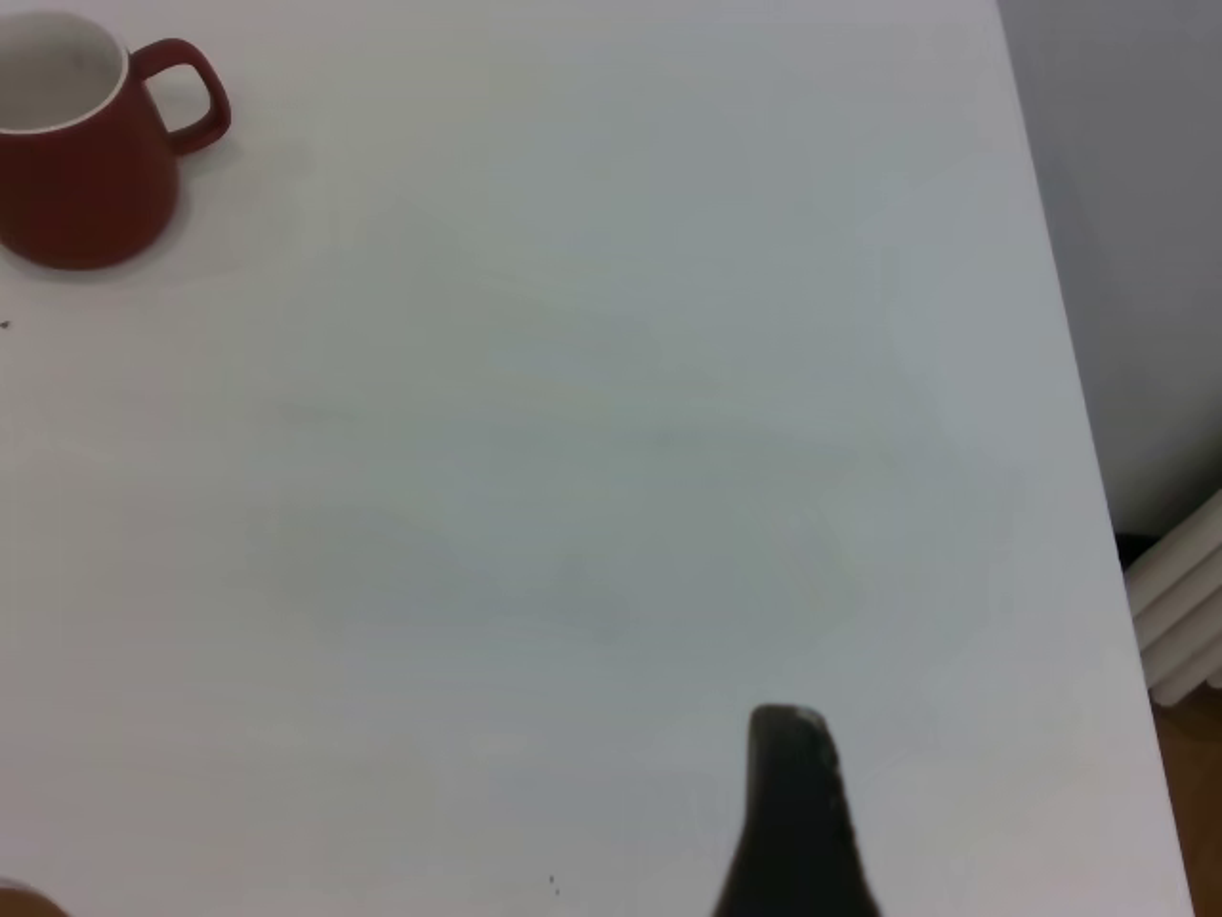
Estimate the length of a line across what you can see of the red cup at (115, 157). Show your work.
Physical span ≈ 10.2 cm
Edges: (115, 39), (115, 262)
Span in pixels = 262 - 39 = 223 px
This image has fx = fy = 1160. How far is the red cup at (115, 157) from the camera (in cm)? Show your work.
Depth = focal length * physical span / span in pixels = 1160 * 10.2 / 223 = 53.1 cm
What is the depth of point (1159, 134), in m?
0.843
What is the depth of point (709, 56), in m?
0.675
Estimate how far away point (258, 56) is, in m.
0.644
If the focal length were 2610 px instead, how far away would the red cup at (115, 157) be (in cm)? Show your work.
Depth = focal length * physical span / span in pixels = 2610 * 10.2 / 223 = 119.4 cm
